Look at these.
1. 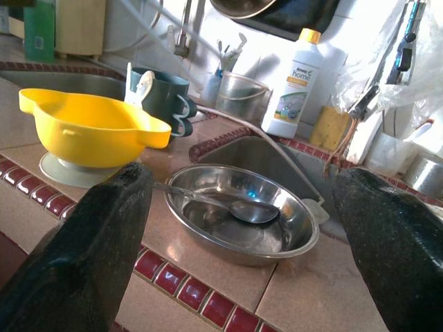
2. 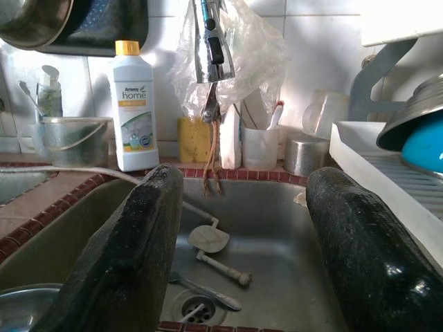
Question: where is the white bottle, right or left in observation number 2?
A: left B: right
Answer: A

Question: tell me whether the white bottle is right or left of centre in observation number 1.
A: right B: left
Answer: A

